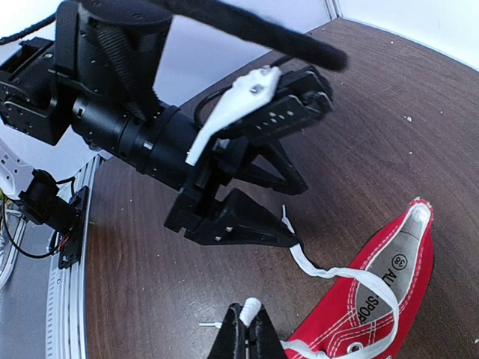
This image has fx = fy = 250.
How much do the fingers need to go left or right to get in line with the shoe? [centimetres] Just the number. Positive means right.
+6.7
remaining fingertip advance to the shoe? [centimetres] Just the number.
1.7
